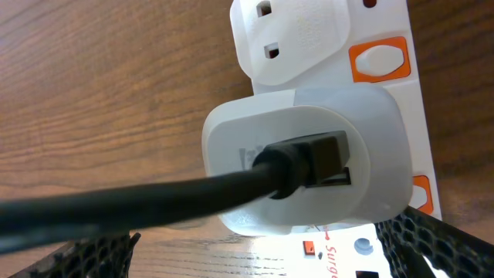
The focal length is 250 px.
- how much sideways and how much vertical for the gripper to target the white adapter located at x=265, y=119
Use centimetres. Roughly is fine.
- right: 1 cm and up: 4 cm
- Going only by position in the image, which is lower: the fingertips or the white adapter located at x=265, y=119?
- the fingertips
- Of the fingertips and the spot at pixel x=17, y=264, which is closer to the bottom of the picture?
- the spot at pixel x=17, y=264
